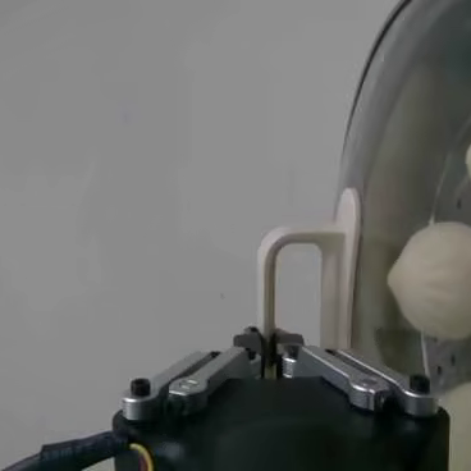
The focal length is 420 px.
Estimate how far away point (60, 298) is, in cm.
57.5
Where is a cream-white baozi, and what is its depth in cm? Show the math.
Location: (440, 275)
Edges: (440, 223), (440, 337)
Span in pixels = 337 - 223 = 114 px
Real span ~ 7.3 cm
Distance from the camera = focal length * real span / span in pixels = 420 * 7.3 / 114 = 26.9 cm
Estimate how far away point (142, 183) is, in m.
0.550
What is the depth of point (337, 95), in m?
0.535
